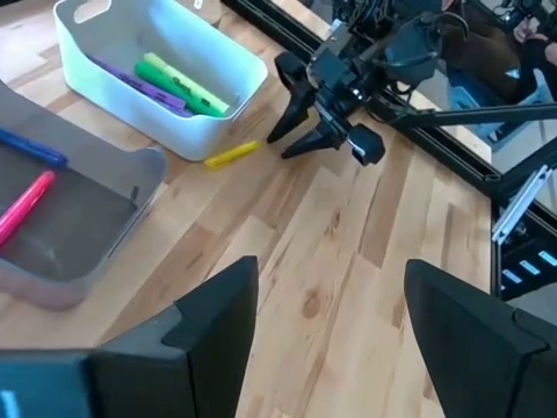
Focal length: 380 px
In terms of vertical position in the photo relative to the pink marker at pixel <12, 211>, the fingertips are further down.
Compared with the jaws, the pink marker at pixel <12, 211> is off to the left.
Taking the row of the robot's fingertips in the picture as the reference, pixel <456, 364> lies below it.
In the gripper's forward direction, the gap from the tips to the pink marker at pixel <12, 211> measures 18.8 cm.
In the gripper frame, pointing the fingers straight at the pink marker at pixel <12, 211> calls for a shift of 25.0 cm to the left and 4.8 cm down.
